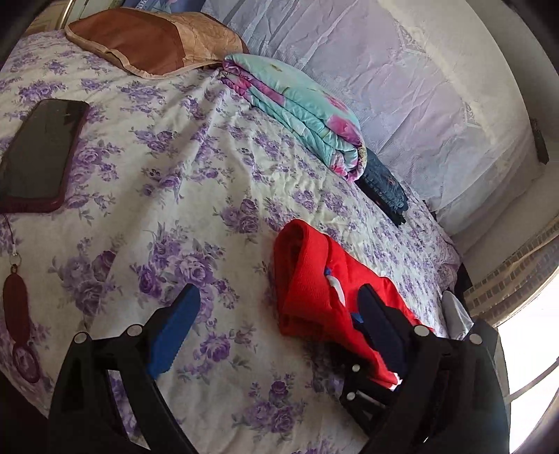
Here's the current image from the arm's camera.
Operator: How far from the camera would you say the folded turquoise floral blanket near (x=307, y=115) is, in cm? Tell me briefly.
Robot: About 45.7 cm from the camera.
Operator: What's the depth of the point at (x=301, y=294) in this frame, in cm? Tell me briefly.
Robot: The camera is 15.6 cm from the point at (x=301, y=294).
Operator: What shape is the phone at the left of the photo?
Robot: A rectangle with rounded corners
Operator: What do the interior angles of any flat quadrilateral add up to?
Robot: They add up to 360 degrees.
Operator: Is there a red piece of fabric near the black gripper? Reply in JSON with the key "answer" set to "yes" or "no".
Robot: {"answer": "yes"}
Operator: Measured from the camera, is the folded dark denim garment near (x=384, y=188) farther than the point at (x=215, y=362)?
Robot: yes
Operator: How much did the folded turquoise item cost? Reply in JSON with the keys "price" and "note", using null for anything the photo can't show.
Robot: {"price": null, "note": "The photo can't show what it cost."}
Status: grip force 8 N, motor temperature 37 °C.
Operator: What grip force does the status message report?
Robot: The reported grip force is 8 N.
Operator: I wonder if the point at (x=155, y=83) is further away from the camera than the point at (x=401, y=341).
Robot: yes
